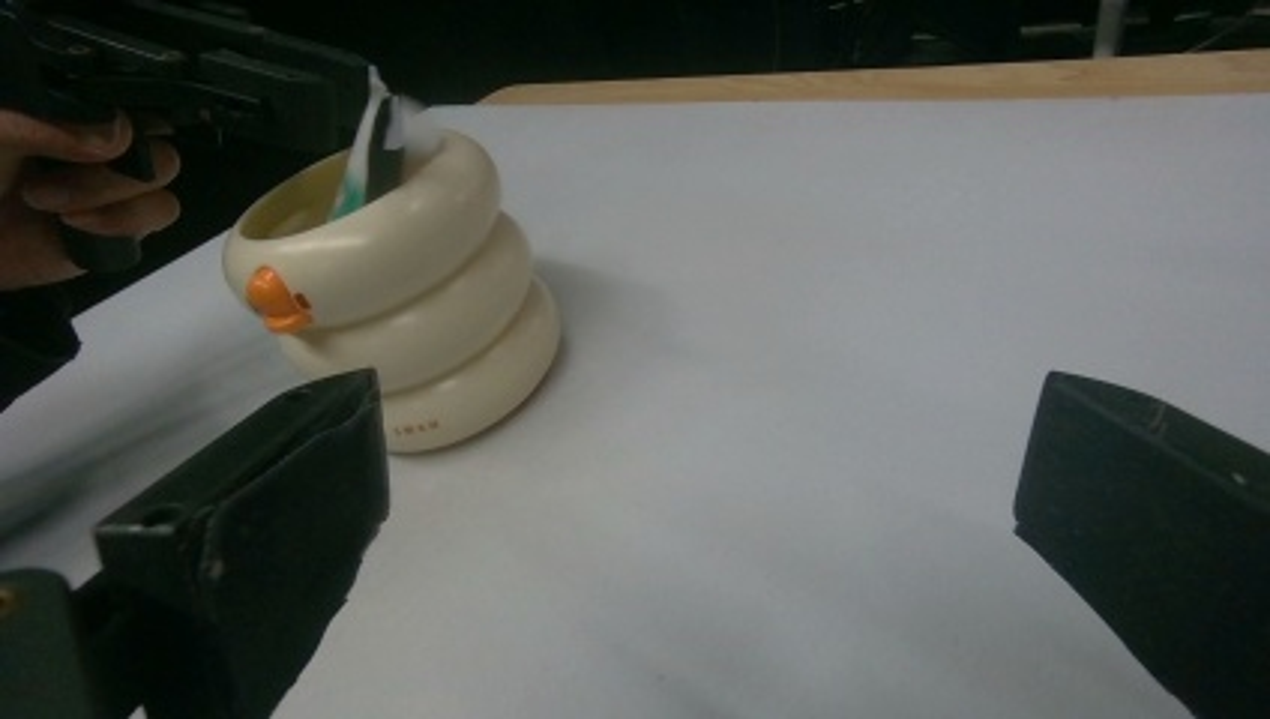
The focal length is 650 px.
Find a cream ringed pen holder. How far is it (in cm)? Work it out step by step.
Location: (399, 292)
Edges: (285, 354), (523, 235)
Size in the image = sqrt((523 - 285)**2 + (354 - 235)**2) = 266 px
Real size ~ 9.4 cm
Depth = focal length * real size / size in the image = 650 * 9.4 / 266 = 23.0 cm
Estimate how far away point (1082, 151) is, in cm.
28.8
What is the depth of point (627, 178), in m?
0.407
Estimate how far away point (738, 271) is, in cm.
29.5
